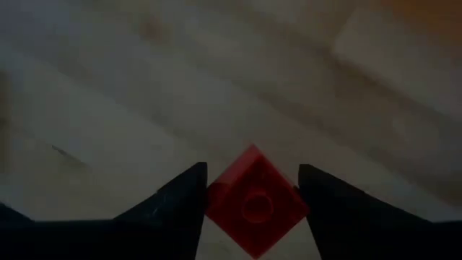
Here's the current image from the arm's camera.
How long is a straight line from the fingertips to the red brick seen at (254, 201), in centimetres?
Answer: 2.5 centimetres
